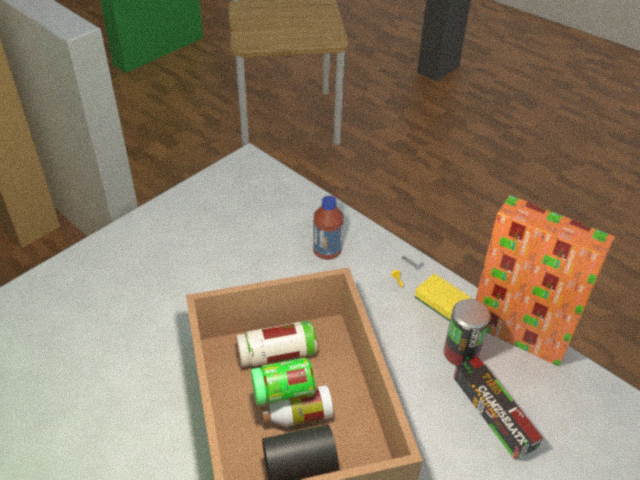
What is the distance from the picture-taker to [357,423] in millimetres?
1242

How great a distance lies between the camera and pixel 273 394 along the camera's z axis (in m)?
1.17

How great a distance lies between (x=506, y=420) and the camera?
1214 millimetres

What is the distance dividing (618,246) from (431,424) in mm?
1678

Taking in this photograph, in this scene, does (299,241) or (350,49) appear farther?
(350,49)

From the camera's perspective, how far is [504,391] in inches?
49.38

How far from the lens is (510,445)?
1.20 metres

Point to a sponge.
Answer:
[439, 295]

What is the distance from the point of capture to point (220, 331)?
4.460ft

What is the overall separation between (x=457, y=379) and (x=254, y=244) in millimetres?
517

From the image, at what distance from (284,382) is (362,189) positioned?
173.5 centimetres

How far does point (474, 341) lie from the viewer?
1275 millimetres

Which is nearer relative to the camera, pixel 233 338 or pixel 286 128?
pixel 233 338

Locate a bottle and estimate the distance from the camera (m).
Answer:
(300, 409), 1.204 m

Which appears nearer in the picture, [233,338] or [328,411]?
[328,411]

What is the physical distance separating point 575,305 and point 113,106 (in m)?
1.46

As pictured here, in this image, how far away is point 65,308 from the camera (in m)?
1.41

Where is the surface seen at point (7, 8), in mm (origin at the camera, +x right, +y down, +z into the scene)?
(-891, -660, 2076)

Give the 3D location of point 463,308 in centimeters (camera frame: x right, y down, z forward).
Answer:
(25.1, 12.0, 127.4)
